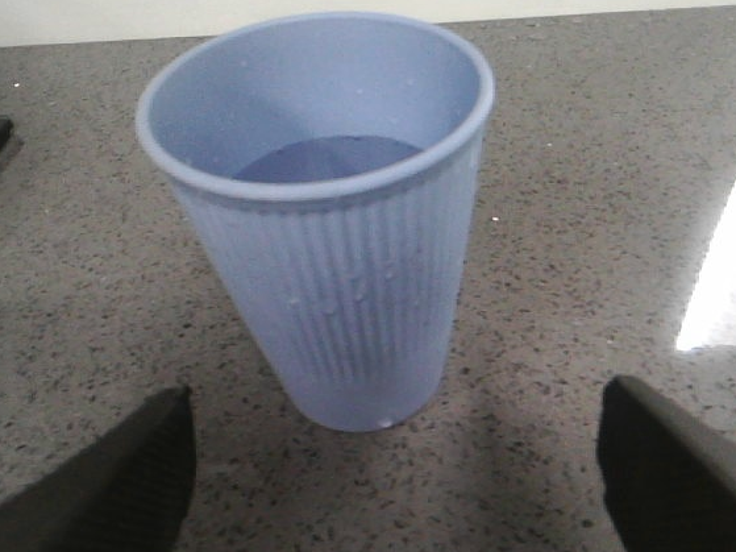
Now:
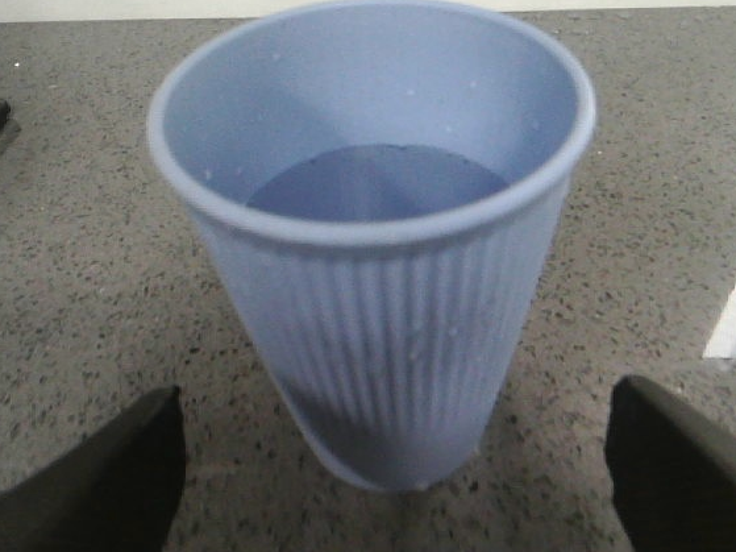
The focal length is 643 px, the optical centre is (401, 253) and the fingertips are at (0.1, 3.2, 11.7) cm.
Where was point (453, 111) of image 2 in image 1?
[396, 105]
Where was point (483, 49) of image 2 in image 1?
[416, 52]
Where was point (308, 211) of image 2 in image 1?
[266, 179]
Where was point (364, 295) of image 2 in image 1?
[312, 244]
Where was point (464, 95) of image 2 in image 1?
[403, 92]
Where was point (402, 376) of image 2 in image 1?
[352, 315]
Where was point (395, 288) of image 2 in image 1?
[336, 236]
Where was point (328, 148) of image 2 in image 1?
[293, 140]
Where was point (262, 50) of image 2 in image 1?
[232, 59]
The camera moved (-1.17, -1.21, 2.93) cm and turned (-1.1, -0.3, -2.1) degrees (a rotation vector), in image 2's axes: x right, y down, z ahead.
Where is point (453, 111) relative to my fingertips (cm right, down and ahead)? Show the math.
Same point in image 1: (396, 105)
Lens distortion: small
Corrected for the turn = (396, 105) rotated by (1.1, 0.3, 2.1) degrees = (405, 92)
Parallax in x = 405 - 453 = -48 px
Pixels from centre = 405 - 401 = 4 px
Depth = (focal length * move right - pixels from centre * move ahead) / parallax = (643 * (-1.17) - 4 * 2.93) / (-48) = (-752.31 - 11.72) / (-48) = -764.03 / (-48) = 15.9 cm
Right of the camera = (x - centre x) * depth / focal length = (453 - 401) * 15.9 / 643 = 1.3 cm
Down from the camera = (y - centre y) * depth / focal length = (111 - 253) * 15.9 / 643 = -3.5 cm
Offset = (right, down, depth) - fingertips = (1.3, -3.5, 15.9) - (0.1, 3.2, 11.7) = (1.2, -6.7, 4.2) cm
Is that point where the fingertips would close? no
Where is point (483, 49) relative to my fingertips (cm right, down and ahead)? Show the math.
Same point in image 1: (416, 52)
Lens distortion: small
Corrected for the turn = (416, 52) rotated by (1.1, 0.3, 2.1) degrees = (427, 39)
Parallax in x = 427 - 483 = -56 px
Pixels from centre = 427 - 401 = 26 px
Depth = (focal length * move right - pixels from centre * move ahead) / parallax = (643 * (-1.17) - 26 * 2.93) / (-56) = (-752.31 - 76.18) / (-56) = -828.49 / (-56) = 14.8 cm
Right of the camera = (x - centre x) * depth / focal length = (483 - 401) * 14.8 / 643 = 1.9 cm
Down from the camera = (y - centre y) * depth / focal length = (49 - 253) * 14.8 / 643 = -4.7 cm
Offset = (right, down, depth) - fingertips = (1.9, -4.7, 14.8) - (0.1, 3.2, 11.7) = (1.8, -7.9, 3.1) cm
Is that point where the fingertips would close? no
